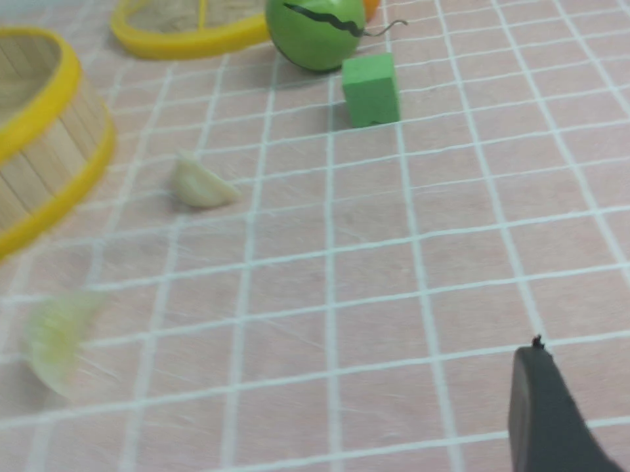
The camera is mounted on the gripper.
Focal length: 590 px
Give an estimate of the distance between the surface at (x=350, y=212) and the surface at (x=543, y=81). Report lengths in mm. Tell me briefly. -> About 178 mm apart.
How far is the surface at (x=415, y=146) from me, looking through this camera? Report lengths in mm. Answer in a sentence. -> It's roughly 386 mm from the lens.
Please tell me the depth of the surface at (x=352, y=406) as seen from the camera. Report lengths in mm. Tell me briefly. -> Roughly 259 mm from the viewpoint.
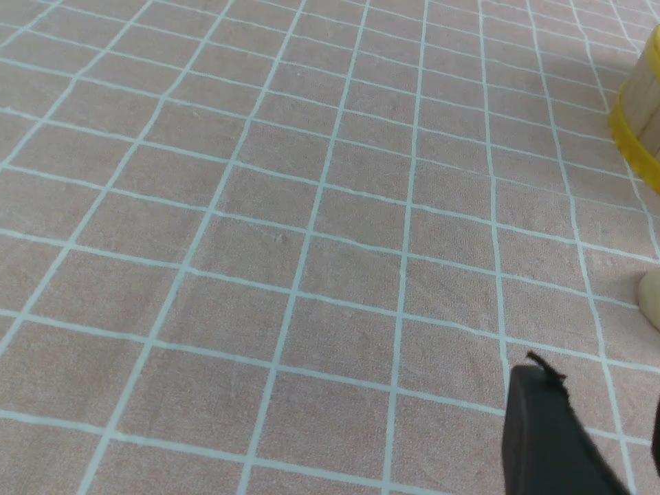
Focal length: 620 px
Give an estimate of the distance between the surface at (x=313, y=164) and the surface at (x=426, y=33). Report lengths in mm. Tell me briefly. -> About 226 mm apart.
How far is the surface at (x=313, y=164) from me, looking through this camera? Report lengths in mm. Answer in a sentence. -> It's roughly 346 mm from the lens.
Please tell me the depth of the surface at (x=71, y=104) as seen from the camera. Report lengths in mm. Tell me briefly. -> Roughly 342 mm from the viewpoint.
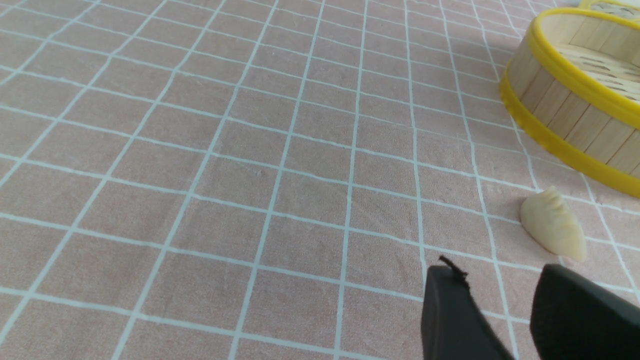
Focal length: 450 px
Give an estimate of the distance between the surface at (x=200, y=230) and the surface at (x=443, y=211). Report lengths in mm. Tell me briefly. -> About 162 mm apart.
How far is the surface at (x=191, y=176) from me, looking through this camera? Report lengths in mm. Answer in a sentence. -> It's roughly 278 mm from the lens.
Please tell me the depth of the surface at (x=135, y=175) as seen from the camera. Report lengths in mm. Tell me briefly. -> Roughly 269 mm from the viewpoint.
